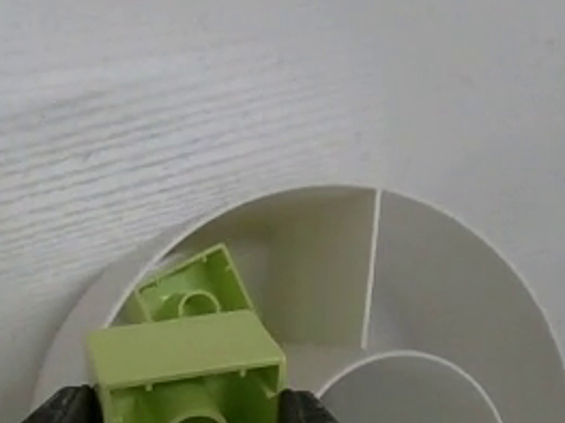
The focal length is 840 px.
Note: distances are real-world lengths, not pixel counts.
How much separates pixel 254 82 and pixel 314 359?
5.72 inches

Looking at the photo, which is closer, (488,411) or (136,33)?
(488,411)

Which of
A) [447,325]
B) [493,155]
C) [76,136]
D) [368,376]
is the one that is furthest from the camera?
[493,155]

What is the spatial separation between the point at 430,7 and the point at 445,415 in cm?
19.9

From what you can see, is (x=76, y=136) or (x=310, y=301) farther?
(x=76, y=136)

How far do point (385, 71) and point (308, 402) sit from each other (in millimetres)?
230

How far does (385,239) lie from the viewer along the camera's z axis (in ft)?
0.802

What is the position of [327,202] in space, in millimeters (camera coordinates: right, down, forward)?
(12, -2, 232)

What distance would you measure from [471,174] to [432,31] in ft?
0.197

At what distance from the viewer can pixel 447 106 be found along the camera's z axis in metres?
0.354

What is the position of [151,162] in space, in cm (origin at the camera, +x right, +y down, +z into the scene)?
(-4.7, -1.7, 29.9)

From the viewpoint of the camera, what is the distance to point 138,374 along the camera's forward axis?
5.35 inches

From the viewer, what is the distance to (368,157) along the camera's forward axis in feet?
1.100

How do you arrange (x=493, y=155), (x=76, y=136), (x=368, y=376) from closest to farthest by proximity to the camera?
1. (x=368, y=376)
2. (x=76, y=136)
3. (x=493, y=155)

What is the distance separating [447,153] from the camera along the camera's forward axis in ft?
1.151

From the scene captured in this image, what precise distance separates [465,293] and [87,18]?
158 millimetres

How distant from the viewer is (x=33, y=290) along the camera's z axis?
0.276 metres

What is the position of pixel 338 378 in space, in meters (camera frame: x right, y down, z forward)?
(0.013, 0.038, 0.189)

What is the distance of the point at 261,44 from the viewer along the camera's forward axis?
1.058ft

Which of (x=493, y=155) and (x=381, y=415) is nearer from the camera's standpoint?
(x=381, y=415)

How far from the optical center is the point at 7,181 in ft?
0.910

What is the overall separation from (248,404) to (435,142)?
8.72 inches

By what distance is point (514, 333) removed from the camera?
24.7cm
